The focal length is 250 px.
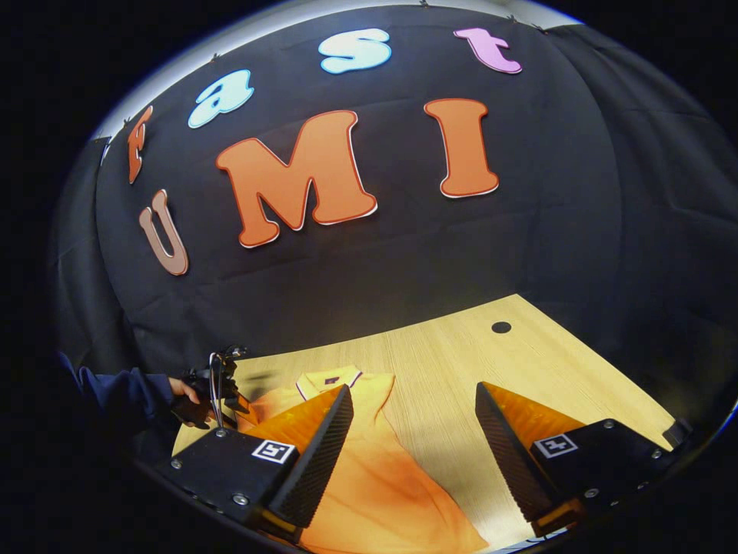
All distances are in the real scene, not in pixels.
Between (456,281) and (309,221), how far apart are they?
0.43m

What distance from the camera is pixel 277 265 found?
0.60m

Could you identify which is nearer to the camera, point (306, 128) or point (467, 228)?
point (306, 128)

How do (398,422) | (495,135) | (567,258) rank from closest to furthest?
1. (398,422)
2. (495,135)
3. (567,258)

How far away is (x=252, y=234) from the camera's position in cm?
55.3

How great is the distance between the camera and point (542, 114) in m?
0.40

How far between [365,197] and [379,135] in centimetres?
16.6

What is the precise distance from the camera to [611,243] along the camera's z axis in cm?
57.3

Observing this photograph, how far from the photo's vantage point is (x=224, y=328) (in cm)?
70.1

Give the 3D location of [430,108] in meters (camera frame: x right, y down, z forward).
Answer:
(0.118, -0.435, 0.425)

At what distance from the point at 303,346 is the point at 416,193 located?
610 millimetres

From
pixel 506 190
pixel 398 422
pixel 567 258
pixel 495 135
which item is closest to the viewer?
pixel 398 422

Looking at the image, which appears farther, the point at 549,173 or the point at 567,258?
the point at 567,258

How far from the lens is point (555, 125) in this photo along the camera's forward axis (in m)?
0.41

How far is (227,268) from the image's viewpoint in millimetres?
598

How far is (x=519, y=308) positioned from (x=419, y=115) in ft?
2.14

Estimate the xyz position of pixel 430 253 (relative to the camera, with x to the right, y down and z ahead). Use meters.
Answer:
(0.156, -0.068, 0.612)

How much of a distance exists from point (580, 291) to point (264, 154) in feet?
3.65

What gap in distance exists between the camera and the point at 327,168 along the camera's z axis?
48.8 cm

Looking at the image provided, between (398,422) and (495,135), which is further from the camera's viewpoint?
(495,135)

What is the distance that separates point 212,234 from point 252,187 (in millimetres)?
181

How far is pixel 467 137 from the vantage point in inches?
18.06

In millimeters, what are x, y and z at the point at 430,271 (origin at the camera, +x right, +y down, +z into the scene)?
(161, -15, 641)
